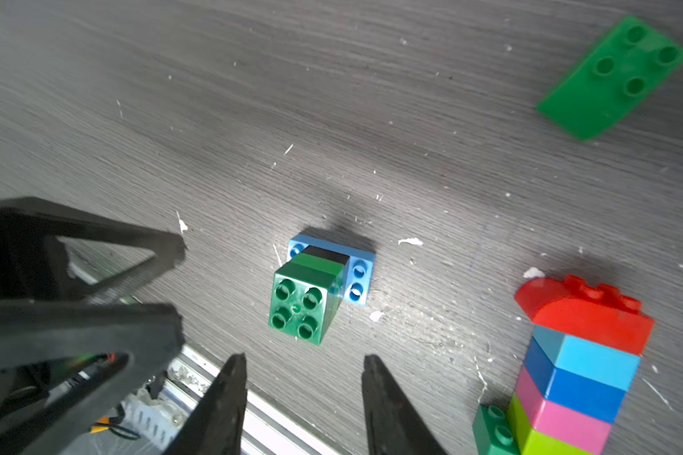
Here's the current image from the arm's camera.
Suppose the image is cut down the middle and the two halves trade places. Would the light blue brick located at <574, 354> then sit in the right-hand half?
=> no
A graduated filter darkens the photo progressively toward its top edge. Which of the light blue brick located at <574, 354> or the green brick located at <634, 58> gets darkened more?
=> the green brick
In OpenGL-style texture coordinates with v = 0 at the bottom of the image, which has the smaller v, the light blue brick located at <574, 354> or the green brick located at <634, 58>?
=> the light blue brick
